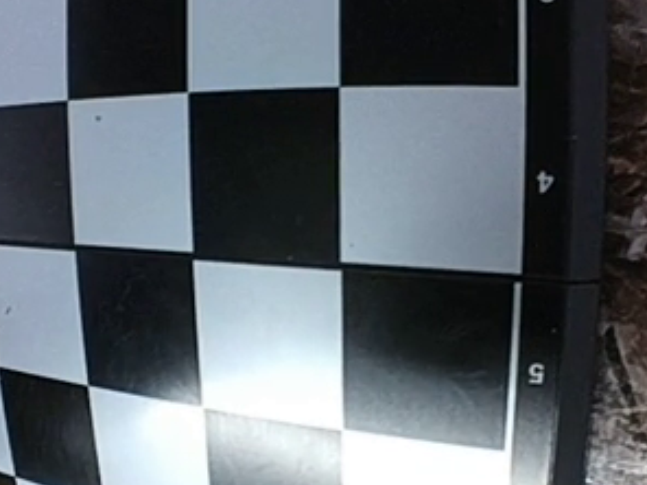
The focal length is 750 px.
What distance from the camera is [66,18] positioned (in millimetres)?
152

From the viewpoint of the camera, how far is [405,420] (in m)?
0.136

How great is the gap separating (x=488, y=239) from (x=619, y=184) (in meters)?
0.028

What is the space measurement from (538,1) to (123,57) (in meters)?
0.083

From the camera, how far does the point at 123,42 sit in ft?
0.482

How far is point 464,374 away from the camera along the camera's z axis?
130 millimetres

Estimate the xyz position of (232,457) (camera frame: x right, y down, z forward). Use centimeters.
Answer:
(-1.9, 4.5, 15.3)

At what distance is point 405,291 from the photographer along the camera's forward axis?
0.433ft

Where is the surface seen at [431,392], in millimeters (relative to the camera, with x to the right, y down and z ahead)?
(20, 27, 133)

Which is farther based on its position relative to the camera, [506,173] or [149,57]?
[149,57]

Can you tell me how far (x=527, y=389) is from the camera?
12.6 centimetres

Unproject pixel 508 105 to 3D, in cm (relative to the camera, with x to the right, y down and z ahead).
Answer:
(3.0, -2.3, 12.0)

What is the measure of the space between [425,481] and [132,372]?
2.67 inches

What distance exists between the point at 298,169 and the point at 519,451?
65 mm

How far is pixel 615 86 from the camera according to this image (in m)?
0.127

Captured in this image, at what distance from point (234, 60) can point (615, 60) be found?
7.0 cm

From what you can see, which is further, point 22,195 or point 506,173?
point 22,195

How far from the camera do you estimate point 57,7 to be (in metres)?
0.152

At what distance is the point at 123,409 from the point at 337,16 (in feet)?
0.319

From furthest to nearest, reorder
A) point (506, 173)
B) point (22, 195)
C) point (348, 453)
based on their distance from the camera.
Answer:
1. point (22, 195)
2. point (348, 453)
3. point (506, 173)

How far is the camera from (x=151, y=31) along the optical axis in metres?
0.144

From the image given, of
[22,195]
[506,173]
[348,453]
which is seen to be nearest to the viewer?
[506,173]
